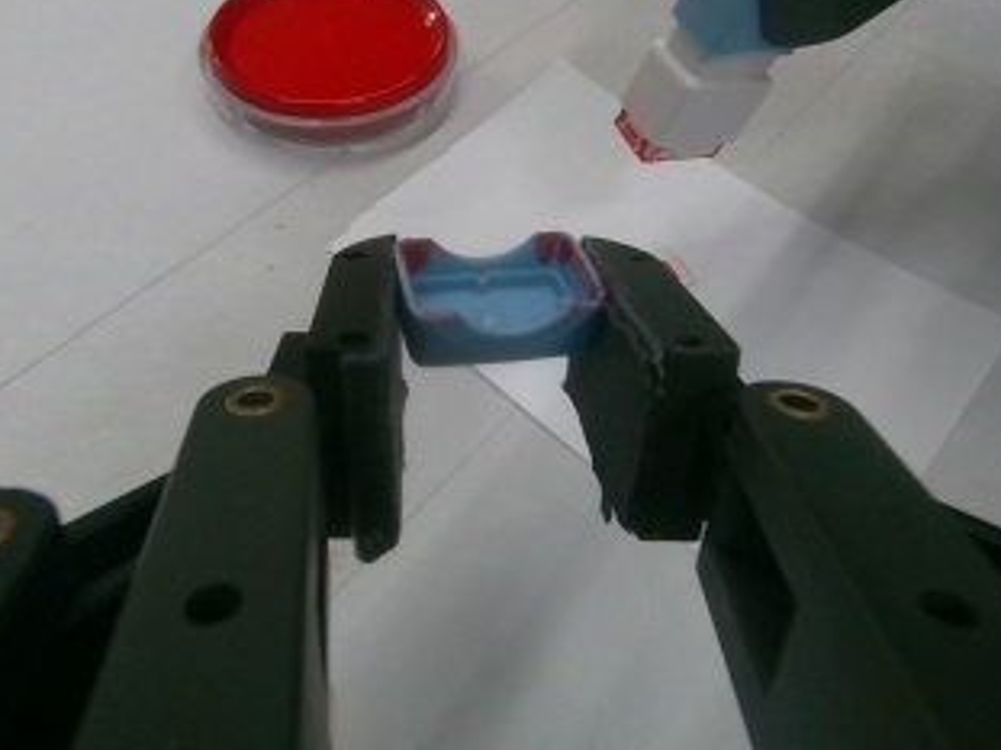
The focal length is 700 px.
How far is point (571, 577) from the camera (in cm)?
14.4
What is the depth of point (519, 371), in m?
0.17
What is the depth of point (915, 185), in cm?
21.0
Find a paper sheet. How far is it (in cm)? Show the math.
Location: (841, 323)
Opposite edges: (449, 154), (990, 363)
Span in pixels = sqrt((990 - 449)**2 + (363 - 154)**2) = 580 px
Real span ~ 15.5 cm
Distance from the camera = focal length * real span / span in pixels = 700 * 15.5 / 580 = 18.7 cm
